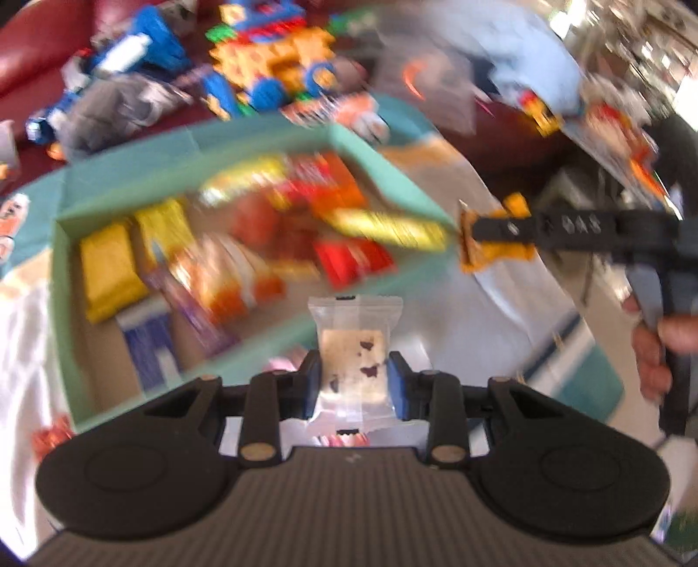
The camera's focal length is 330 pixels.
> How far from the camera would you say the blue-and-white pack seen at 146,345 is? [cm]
23 cm.
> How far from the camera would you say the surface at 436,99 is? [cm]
78 cm.
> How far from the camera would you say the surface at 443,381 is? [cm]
9 cm.
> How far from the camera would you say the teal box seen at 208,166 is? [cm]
33 cm.
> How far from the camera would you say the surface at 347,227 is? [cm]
34 cm.
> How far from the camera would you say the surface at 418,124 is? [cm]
50 cm.
